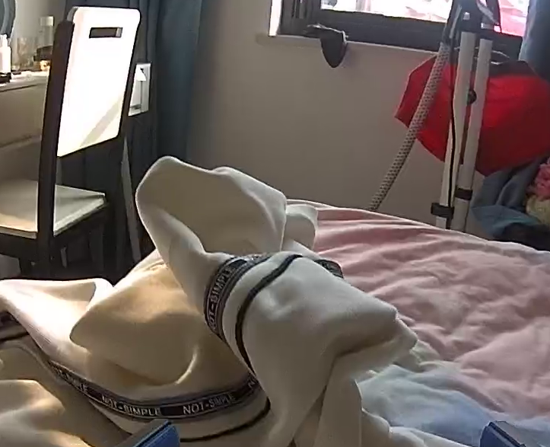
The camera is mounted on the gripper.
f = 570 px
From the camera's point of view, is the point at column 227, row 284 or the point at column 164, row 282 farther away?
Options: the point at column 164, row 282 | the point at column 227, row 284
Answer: the point at column 164, row 282
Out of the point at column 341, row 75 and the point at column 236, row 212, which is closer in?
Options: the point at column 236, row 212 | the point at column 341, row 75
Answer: the point at column 236, row 212
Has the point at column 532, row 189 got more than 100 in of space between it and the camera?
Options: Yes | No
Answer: No
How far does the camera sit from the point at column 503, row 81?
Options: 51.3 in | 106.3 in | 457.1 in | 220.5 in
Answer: 51.3 in
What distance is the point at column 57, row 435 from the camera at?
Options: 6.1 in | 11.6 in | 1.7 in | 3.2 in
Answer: 11.6 in
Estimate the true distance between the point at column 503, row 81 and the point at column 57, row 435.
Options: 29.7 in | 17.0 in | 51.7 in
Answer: 51.7 in
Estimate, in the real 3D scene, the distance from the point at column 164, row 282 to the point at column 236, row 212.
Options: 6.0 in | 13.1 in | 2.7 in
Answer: 2.7 in
